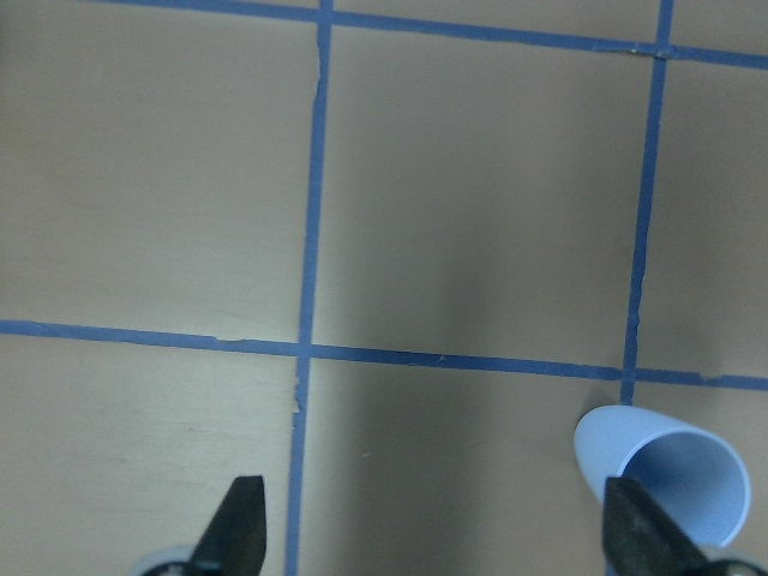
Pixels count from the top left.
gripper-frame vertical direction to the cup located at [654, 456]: down
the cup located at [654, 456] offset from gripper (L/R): right 0.180 m
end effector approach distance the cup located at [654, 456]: 0.236 m
